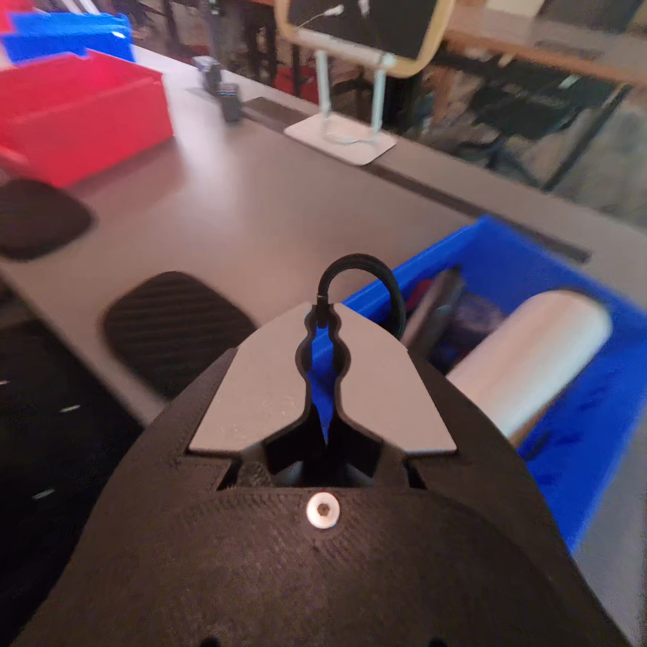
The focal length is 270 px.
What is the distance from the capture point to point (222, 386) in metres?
0.080

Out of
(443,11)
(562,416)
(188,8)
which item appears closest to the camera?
(562,416)

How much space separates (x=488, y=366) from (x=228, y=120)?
2.488ft

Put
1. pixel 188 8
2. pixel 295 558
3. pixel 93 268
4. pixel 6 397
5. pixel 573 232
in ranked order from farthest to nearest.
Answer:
pixel 188 8, pixel 573 232, pixel 93 268, pixel 6 397, pixel 295 558

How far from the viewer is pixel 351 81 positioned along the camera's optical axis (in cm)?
244.5

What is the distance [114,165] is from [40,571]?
0.605 m

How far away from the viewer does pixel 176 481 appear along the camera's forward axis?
58mm

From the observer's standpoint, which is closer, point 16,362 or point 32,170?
point 16,362

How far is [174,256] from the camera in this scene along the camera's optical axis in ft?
1.304

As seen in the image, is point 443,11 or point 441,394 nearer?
point 441,394

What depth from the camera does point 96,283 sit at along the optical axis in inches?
14.22

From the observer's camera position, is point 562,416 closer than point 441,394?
No

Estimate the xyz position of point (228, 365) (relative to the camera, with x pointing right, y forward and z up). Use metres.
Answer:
(-0.031, 0.088, -0.014)

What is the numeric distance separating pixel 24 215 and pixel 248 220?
12.45 inches

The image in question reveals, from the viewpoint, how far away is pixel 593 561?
23.6 centimetres

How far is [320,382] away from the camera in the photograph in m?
0.277

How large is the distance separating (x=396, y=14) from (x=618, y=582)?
747mm

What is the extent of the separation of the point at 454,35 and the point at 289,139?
4.204ft

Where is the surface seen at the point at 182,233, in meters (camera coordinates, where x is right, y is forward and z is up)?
(-0.221, 0.426, 0.141)

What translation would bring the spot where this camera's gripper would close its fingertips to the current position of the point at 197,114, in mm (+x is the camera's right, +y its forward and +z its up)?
(-305, 513, 498)

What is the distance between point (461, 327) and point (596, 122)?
1910 mm

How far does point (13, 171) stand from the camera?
0.481m

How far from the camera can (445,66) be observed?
4.536 ft

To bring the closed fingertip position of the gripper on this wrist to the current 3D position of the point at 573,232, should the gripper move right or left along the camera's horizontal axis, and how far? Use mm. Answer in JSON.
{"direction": "right", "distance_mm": 458}

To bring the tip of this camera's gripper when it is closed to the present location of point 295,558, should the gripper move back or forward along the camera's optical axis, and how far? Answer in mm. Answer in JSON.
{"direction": "back", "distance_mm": 101}

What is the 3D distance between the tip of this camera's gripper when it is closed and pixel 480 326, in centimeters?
23.9

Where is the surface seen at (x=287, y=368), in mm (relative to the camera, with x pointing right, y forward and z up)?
(-12, 87, -14)
